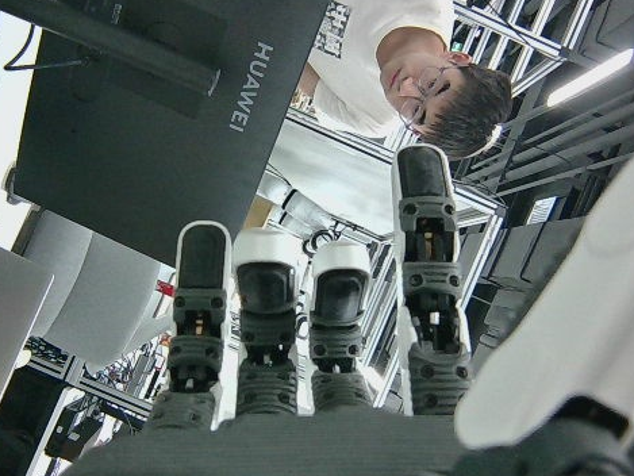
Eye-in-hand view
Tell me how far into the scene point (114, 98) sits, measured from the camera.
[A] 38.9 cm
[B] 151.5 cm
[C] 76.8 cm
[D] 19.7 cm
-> C
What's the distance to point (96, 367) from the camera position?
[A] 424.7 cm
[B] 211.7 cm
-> B
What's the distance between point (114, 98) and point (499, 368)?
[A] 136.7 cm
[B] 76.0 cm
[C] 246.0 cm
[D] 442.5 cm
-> B
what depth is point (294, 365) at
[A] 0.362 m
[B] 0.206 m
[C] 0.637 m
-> B
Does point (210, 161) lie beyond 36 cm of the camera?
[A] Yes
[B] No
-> A
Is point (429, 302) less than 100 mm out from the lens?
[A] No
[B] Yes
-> A
